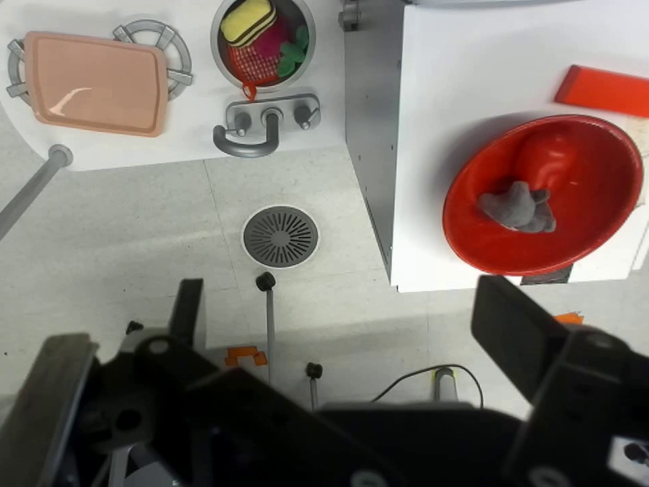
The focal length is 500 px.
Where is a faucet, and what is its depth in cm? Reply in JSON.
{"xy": [257, 150], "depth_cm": 73.2}
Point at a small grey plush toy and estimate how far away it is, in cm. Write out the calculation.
Pixel: (520, 207)
Edge pixels: (516, 181), (516, 230)
Size in pixels = 230 − 181 = 49 px
True size ≈ 4.8 cm
Depth = focal length × true size / size in pixels = 500 × 4.8 / 49 = 49.0 cm
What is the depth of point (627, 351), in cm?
11.4
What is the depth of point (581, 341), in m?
0.12
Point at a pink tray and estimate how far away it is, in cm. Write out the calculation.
Pixel: (97, 81)
Edge pixels: (25, 76), (167, 92)
Size in pixels = √((167 − 25)² + (92 − 76)²) = 143 px
True size ≈ 22.6 cm
Depth = focal length × true size / size in pixels = 500 × 22.6 / 143 = 79.0 cm
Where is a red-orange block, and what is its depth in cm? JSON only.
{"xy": [621, 93], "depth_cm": 41.9}
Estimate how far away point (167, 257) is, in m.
1.64
